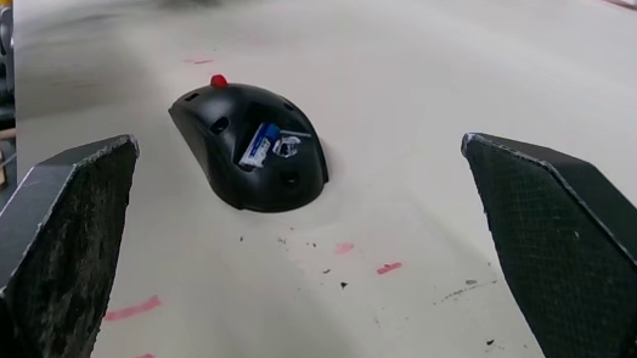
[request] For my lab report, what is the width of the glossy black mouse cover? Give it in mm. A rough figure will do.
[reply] 60 millimeters
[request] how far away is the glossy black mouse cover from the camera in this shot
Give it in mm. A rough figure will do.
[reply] 227 millimeters
